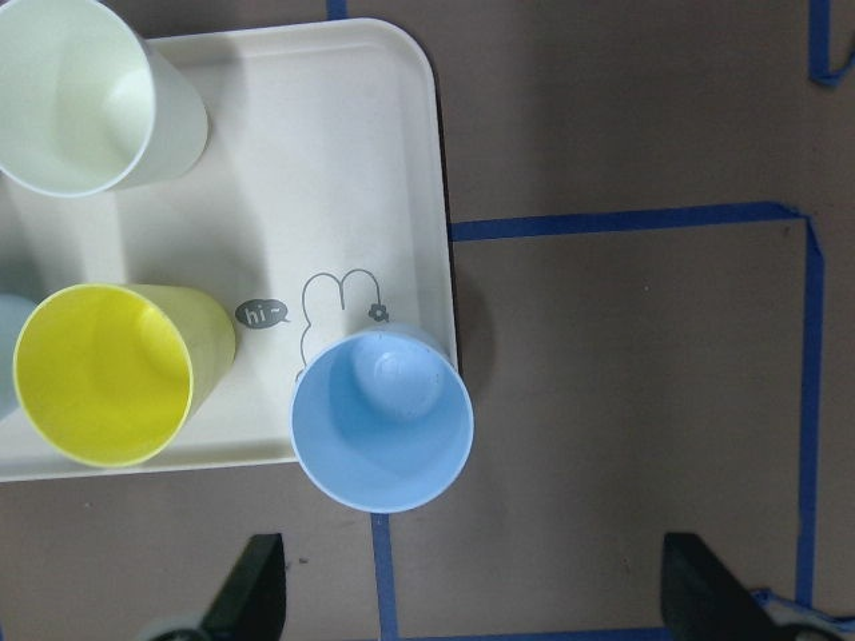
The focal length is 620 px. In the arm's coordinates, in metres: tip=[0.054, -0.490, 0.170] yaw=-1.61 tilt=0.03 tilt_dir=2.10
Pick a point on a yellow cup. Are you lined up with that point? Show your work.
Yellow cup: at (116, 361)
Going straight down, the gripper lands at: (467, 430)
Error right in the image ~ -0.175 m
Error up in the image ~ 0.022 m
Image right, in the arm's axes = (cos(yaw), sin(yaw)) = (cos(-1.61), sin(-1.61)) = (-0.039, -0.999)
Image up, in the arm's axes = (-sin(yaw), cos(yaw)) = (0.999, -0.039)
Move = error right * image right + error up * image up = -0.175 * (-0.039, -0.999) + 0.022 * (0.999, -0.039) = (0.029, 0.174) m
New position = tip + move = (0.054, -0.490) + (0.029, 0.174) = (0.083, -0.316) m
Distance to move = sqrt(0.029**2 + 0.174**2) = 0.176 m
Lined up (within 0.02 m)? 0.176 >= 0.02, so no
